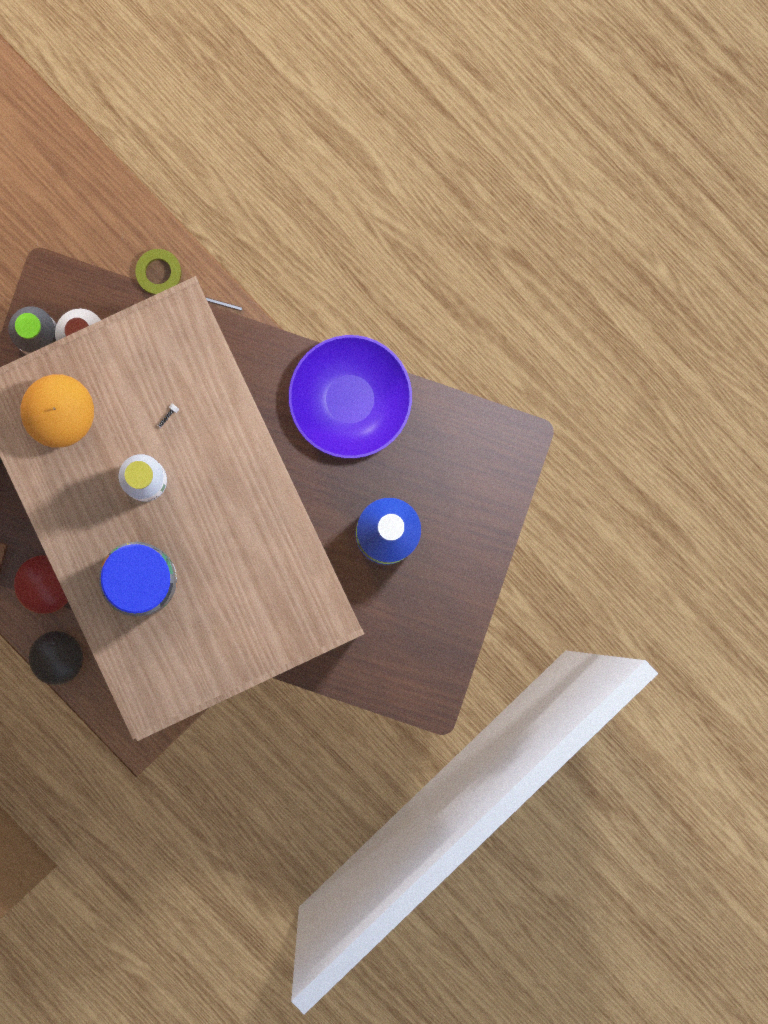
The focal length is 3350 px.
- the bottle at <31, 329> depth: 4.0m
